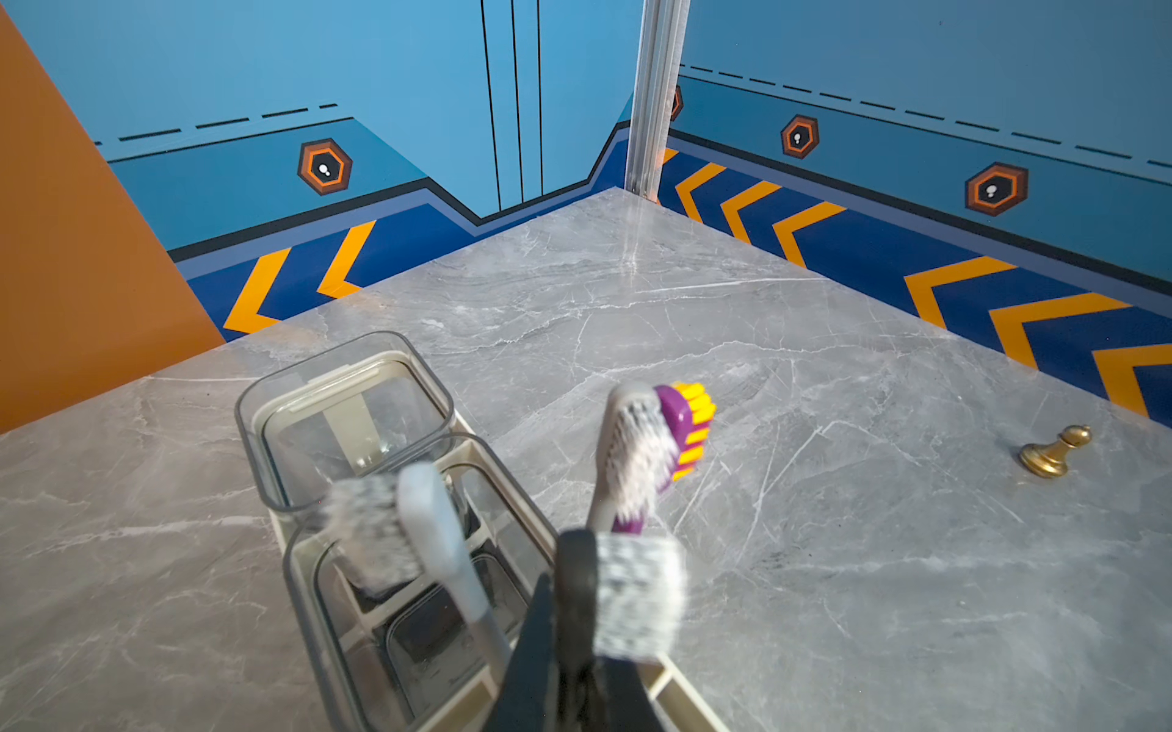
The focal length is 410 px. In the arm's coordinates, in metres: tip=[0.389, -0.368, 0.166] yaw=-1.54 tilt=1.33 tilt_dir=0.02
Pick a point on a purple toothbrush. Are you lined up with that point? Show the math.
Purple toothbrush: at (675, 417)
Where the gripper would land, going straight down: (574, 590)
Error right in the picture ≈ 0.019 m
Error up in the picture ≈ 0.016 m
Picture right, in the arm's axes = (cos(yaw), sin(yaw)) = (cos(-1.54), sin(-1.54)) = (0.031, -1.000)
Picture up, in the arm's axes = (-sin(yaw), cos(yaw)) = (1.000, 0.031)
Move = error right × picture right + error up × picture up = 0.019 × (0.031, -1.000) + 0.016 × (1.000, 0.031) = (0.017, -0.019) m
Target = tip + move = (0.389, -0.368) + (0.017, -0.019) = (0.406, -0.387) m
Distance to move = √(0.017² + (-0.019)²) = 0.025 m
Lined up (within 0.02 m)? 0.025 ≥ 0.02, so no
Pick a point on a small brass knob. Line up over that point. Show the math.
Small brass knob: at (1052, 453)
Where the gripper would land, going straight down: (574, 590)
Error right in the picture ≈ 0.349 m
Error up in the picture ≈ 0.142 m
Picture right, in the arm's axes = (cos(yaw), sin(yaw)) = (cos(-1.54), sin(-1.54)) = (0.031, -1.000)
Picture up, in the arm's axes = (-sin(yaw), cos(yaw)) = (1.000, 0.031)
Move = error right × picture right + error up × picture up = 0.349 × (0.031, -1.000) + 0.142 × (1.000, 0.031) = (0.153, -0.345) m
Target = tip + move = (0.389, -0.368) + (0.153, -0.345) = (0.542, -0.713) m
Distance to move = √(0.153² + (-0.345)²) = 0.377 m
Lined up before moving (within 0.02 m)? 0.377 ≥ 0.02, so no
